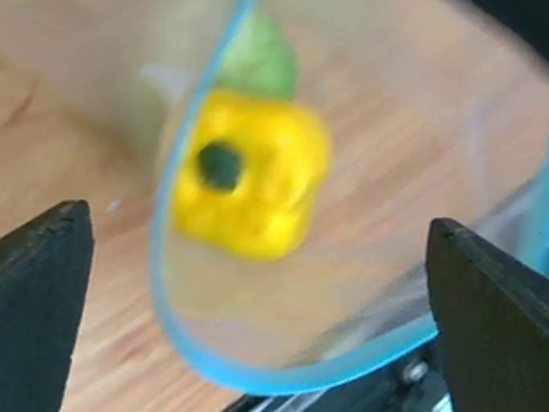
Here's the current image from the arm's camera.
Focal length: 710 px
Guess how far point x=531, y=24 is from the lens.
A. 99 mm B. 191 mm C. 713 mm D. 369 mm

B

Estimate how far point x=531, y=143 lies from point x=227, y=159 in the physical scene.
A. 103 mm B. 427 mm C. 870 mm D. 210 mm

B

camera to point x=227, y=159 distance pls
A. 136 mm B. 31 mm C. 65 mm D. 286 mm

D

